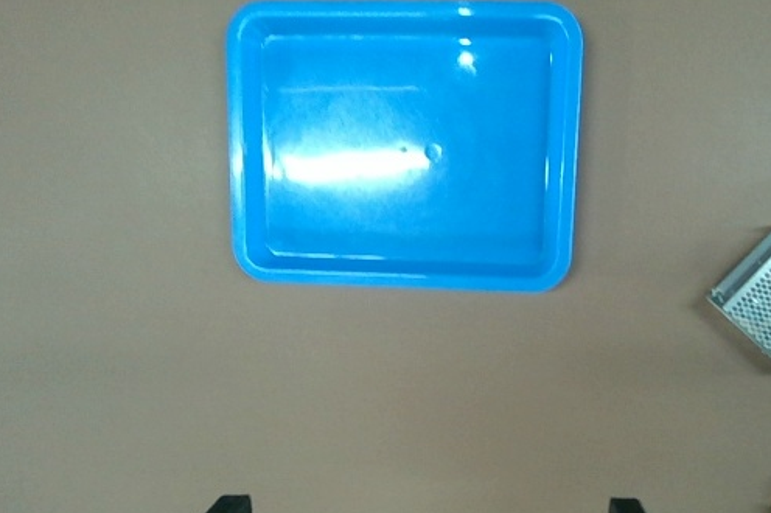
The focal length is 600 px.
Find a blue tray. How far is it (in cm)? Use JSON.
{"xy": [403, 132], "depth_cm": 59.3}
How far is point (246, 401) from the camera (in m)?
0.65
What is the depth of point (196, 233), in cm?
62.4
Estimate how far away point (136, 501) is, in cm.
68.0
